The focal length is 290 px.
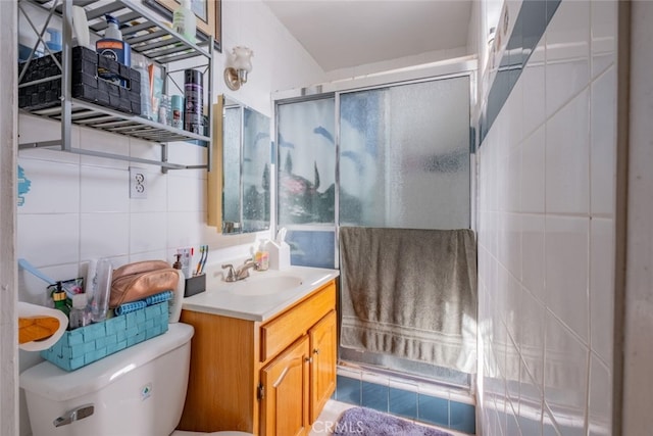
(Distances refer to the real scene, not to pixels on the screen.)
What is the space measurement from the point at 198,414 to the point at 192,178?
971mm

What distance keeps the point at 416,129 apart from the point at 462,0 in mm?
907

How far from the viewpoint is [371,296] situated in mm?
1671

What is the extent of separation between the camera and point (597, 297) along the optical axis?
0.31 meters

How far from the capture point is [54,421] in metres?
0.72

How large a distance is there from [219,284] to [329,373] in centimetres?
80

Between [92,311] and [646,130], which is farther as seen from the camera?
[92,311]

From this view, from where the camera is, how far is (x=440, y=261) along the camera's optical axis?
154 cm

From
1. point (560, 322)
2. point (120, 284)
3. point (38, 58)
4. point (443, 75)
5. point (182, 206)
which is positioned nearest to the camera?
point (560, 322)

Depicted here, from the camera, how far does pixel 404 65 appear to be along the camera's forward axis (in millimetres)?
2490

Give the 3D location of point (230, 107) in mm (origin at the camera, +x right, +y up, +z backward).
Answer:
(-498, 569, -1487)

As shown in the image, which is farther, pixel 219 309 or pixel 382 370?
pixel 382 370

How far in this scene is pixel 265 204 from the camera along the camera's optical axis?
1771 millimetres

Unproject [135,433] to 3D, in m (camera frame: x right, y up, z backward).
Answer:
(-0.56, -0.63, -0.84)

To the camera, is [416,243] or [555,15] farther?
[416,243]

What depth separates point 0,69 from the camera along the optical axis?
0.29 meters

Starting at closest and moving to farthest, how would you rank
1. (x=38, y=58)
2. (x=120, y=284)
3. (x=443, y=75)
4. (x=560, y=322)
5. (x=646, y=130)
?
(x=646, y=130)
(x=560, y=322)
(x=38, y=58)
(x=120, y=284)
(x=443, y=75)

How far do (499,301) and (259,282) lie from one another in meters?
1.14

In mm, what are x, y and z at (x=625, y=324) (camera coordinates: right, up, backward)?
(274, -97, -264)

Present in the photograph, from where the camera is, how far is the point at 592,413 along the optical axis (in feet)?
1.05

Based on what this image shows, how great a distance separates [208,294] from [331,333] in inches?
29.5

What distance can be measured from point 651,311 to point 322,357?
151 cm

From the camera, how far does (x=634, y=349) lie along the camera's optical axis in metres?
0.26
